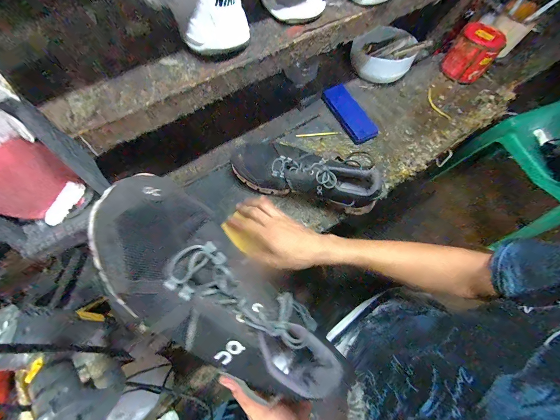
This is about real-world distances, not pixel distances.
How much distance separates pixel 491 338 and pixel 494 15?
0.909 meters

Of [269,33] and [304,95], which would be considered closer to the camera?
[269,33]

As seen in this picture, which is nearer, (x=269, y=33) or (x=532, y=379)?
(x=532, y=379)

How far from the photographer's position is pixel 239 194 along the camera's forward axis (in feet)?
1.632

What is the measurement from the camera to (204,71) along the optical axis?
0.338 metres

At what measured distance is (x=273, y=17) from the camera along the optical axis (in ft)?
1.256

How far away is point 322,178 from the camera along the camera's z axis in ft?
1.380

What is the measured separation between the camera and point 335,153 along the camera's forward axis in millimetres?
531

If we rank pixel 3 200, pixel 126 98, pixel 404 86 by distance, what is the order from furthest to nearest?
pixel 404 86 > pixel 126 98 > pixel 3 200

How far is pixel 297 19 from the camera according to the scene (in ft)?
1.223

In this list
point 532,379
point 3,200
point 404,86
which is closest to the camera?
point 532,379

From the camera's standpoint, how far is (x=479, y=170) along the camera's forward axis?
93.1 cm

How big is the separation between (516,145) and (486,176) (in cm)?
13.2

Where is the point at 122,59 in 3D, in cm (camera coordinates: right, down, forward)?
(-21.7, -20.8, 34.4)

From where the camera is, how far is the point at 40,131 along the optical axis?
0.242 m

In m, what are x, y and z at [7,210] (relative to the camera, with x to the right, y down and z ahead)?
(-0.279, 0.001, 0.255)

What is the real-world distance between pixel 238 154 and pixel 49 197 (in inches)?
11.23

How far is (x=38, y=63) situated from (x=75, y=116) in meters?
0.098

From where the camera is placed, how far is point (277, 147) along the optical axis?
50.0 centimetres

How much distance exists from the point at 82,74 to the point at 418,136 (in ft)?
2.019

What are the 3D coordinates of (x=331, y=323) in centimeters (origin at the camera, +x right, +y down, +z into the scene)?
(10.1, 22.2, 48.6)

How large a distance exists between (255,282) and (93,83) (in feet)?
1.081

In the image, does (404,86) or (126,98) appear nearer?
(126,98)
